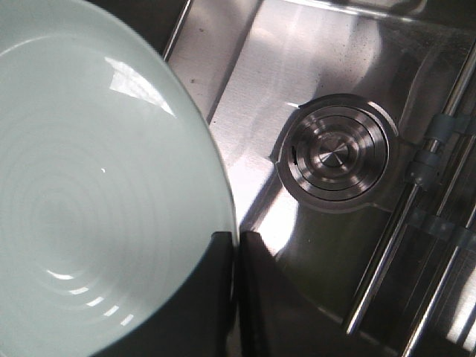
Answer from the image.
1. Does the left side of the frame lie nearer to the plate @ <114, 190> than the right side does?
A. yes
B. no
A
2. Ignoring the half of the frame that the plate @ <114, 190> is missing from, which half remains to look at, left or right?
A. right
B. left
B
